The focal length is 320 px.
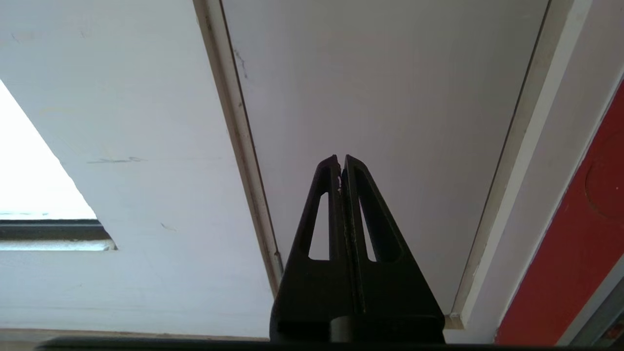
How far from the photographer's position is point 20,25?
0.535m

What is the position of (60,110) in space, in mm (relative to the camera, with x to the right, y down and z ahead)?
(-490, -136, 626)

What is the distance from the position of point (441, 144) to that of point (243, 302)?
0.746m

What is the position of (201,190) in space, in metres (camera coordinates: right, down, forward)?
(-0.246, 0.026, 0.722)

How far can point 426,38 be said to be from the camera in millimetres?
520

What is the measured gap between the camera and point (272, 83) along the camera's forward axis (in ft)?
1.925

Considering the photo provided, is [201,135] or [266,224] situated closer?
[201,135]

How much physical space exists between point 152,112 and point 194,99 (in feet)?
0.310

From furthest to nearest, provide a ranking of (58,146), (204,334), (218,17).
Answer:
(204,334)
(58,146)
(218,17)

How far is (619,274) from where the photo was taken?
50.2cm

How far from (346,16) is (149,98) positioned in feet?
1.259

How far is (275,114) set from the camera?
62.5 cm

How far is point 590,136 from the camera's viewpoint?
552 mm

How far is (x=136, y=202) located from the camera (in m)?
0.760

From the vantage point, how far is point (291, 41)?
0.540 meters

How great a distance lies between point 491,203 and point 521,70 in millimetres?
298

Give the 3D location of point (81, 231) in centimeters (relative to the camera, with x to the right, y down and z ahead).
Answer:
(-66.8, 15.2, 93.0)

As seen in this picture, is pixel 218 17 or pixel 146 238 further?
pixel 146 238

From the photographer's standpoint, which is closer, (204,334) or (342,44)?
(342,44)

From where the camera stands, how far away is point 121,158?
685mm

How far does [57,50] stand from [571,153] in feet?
3.074

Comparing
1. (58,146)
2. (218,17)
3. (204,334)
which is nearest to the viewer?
(218,17)

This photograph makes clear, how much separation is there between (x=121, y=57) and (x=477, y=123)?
0.654 meters
